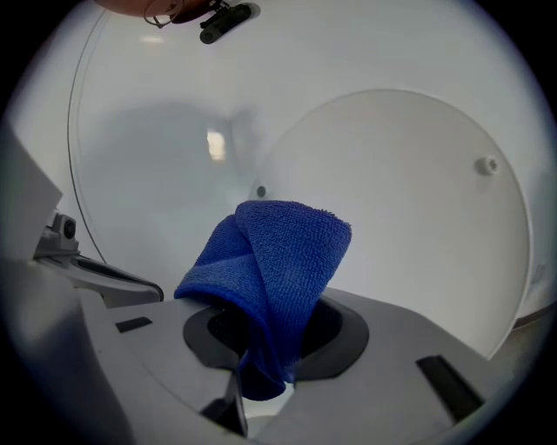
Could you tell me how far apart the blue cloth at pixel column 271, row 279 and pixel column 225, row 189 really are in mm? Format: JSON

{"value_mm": 637}

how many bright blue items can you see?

just one

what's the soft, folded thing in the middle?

it's a blue cloth, and it looks like a microfiber one.

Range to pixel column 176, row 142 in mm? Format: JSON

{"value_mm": 410}

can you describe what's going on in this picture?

a gripper with grey and black parts is holding a folded blue cloth in front of a glossy white surface. there's a large rounded white panel behind it, and a bit of something dark and skin-toned shows at the top edge. the corners of the view are dark, like a fisheye lens.

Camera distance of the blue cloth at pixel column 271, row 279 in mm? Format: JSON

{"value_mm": 72}

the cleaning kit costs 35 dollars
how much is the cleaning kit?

it costs 35 dollars.

